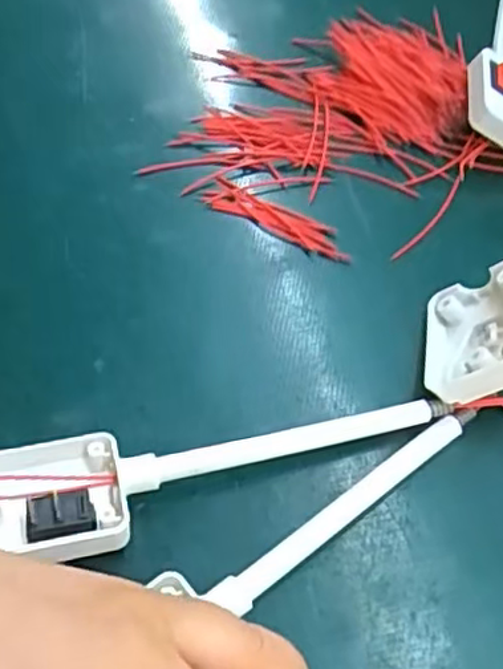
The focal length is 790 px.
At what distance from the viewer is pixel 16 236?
30.5 cm

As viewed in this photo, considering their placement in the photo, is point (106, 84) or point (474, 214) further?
point (106, 84)

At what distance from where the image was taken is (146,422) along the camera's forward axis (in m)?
0.270

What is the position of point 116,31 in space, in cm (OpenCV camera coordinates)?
(-6.4, -14.4, 36.9)

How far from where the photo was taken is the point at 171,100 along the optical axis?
13.80 inches

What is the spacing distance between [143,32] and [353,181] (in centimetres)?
12.8

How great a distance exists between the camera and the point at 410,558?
25.1 centimetres

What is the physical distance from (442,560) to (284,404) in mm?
73

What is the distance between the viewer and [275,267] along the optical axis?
30.6cm

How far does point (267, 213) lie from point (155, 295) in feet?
0.197

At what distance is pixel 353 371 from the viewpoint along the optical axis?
28.4 cm

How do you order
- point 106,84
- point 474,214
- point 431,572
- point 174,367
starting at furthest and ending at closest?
point 106,84 > point 474,214 > point 174,367 > point 431,572

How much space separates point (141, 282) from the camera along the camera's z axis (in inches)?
11.64

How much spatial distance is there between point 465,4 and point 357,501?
32.1 centimetres

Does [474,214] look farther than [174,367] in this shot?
Yes

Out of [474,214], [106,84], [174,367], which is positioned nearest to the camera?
[174,367]

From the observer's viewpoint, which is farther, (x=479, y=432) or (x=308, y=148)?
(x=308, y=148)

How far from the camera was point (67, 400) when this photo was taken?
0.271m

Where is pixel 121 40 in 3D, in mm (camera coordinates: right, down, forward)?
(-61, -138, 366)

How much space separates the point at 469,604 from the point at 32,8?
322mm

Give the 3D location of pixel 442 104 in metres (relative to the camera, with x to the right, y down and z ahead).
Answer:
(0.083, -0.100, 0.338)

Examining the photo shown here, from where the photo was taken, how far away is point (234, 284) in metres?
0.299

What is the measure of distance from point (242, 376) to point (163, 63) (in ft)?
0.542
